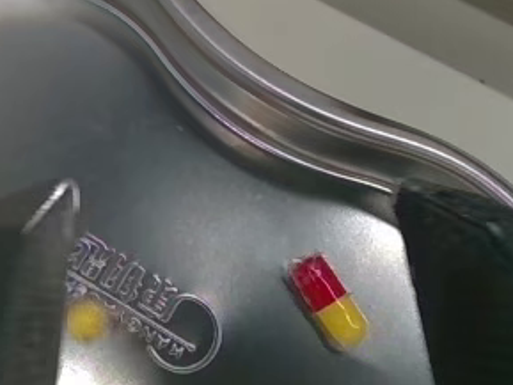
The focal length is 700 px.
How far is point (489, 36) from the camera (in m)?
0.16
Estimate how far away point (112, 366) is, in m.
0.14
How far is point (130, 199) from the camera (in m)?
0.15
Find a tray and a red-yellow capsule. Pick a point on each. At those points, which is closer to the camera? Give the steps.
Tray: pixel (2, 50), depth ~ 15.9 cm
Red-yellow capsule: pixel (341, 322), depth ~ 13.6 cm
Compare the depths: 13.6 < 15.9
Closer: red-yellow capsule
